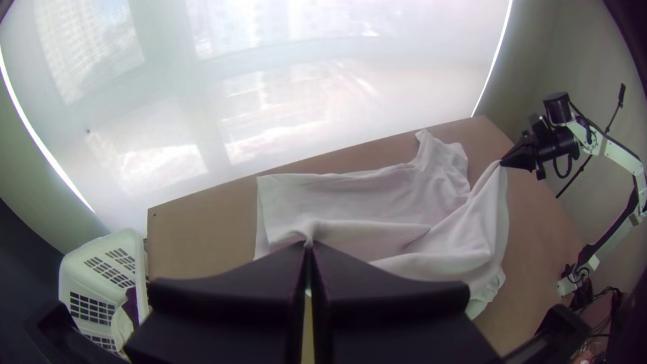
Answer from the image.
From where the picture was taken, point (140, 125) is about 52.7 centimetres away.
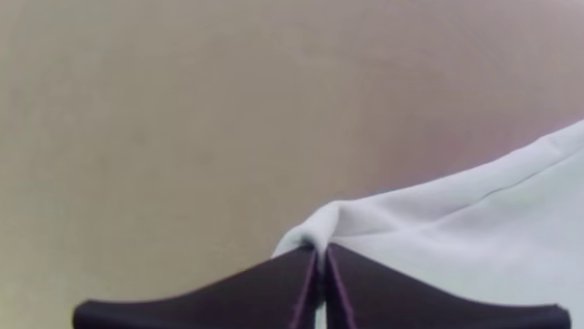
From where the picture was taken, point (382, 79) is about 20.3 centimetres away.
